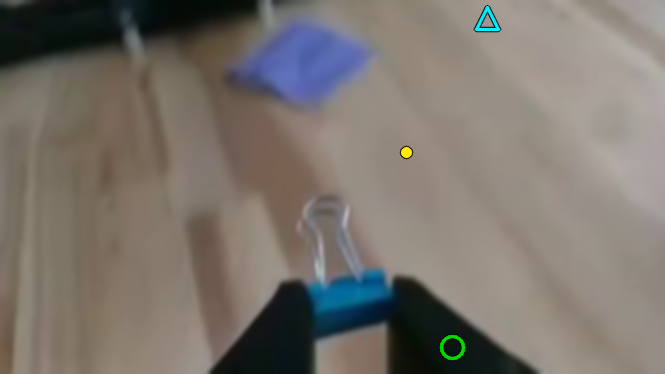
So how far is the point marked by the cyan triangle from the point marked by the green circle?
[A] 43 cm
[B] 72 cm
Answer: A
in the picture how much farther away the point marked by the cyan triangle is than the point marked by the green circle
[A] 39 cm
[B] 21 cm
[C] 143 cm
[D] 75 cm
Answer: A
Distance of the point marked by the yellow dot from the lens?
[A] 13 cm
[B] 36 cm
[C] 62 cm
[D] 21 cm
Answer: B
